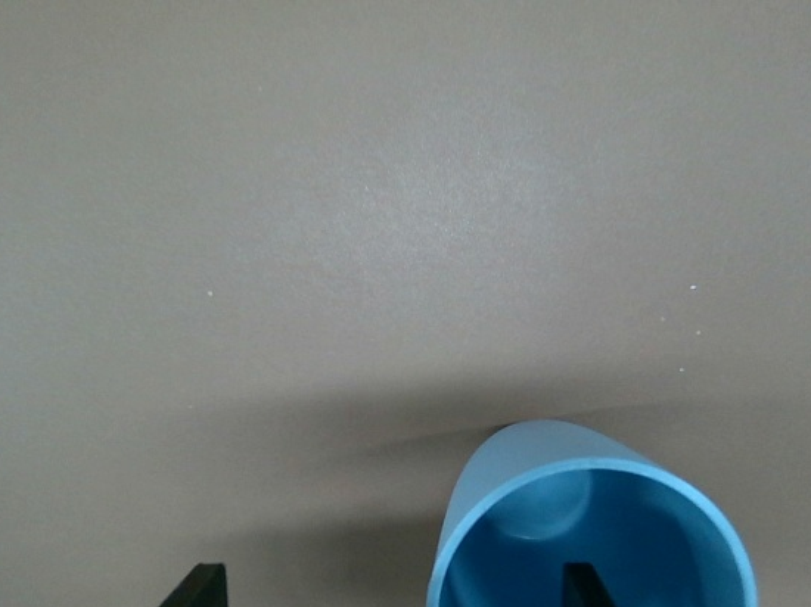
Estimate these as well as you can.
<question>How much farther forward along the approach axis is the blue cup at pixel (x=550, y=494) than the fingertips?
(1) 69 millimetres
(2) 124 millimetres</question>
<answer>1</answer>
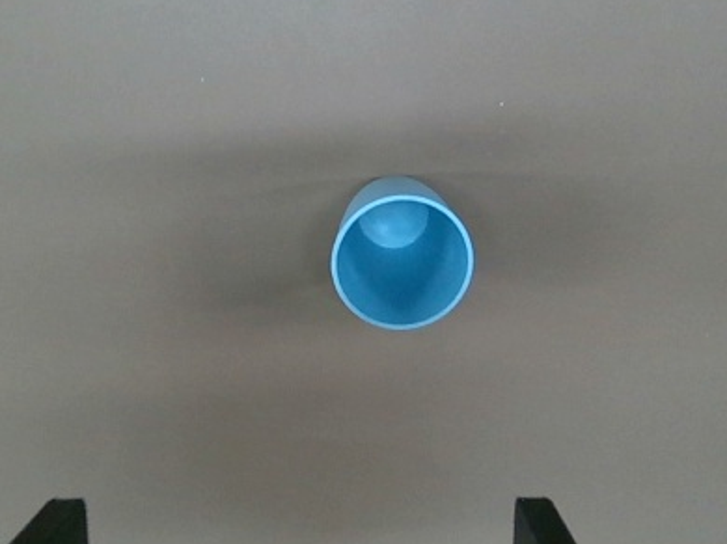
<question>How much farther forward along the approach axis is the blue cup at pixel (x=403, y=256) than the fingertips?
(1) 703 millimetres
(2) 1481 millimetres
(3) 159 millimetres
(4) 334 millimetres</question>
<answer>4</answer>
